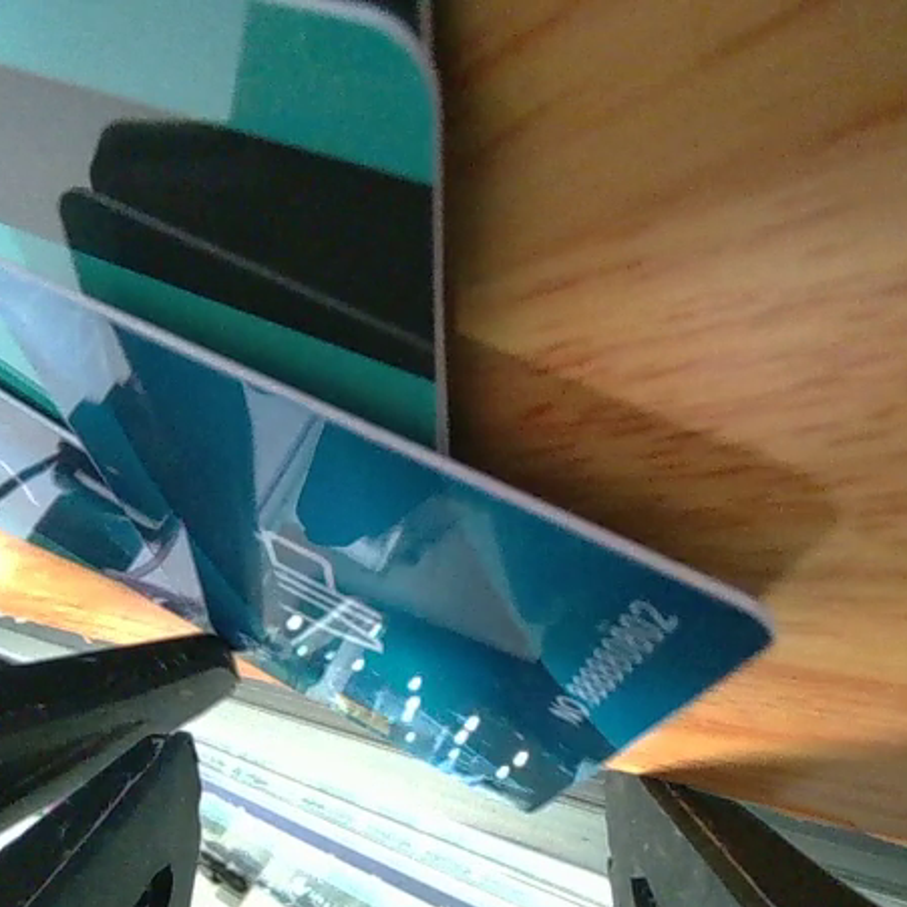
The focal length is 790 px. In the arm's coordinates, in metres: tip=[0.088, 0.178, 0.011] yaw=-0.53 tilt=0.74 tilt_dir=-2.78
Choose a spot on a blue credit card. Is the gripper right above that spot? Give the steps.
Blue credit card: pixel (499, 634)
Going straight down, the gripper lands at: (420, 727)
Gap right in the image: about 0.007 m
Gap up in the image: about 0.040 m
Image right, in the arm's axes = (cos(yaw), sin(yaw)) = (cos(-0.53), sin(-0.53)) = (0.863, -0.506)
Image up, in the arm's axes = (-sin(yaw), cos(yaw)) = (0.506, 0.863)
Move = gap right * image right + gap up * image up = 0.007 * (0.863, -0.506) + 0.040 * (0.506, 0.863) = (0.026, 0.031) m
Target = tip + move = (0.088, 0.178) + (0.026, 0.031) = (0.114, 0.209) m
Length of the move = sqrt(0.026^2 + 0.031^2) = 0.040 m
Lined up (within 0.02 m)? 0.040 >= 0.02, so no
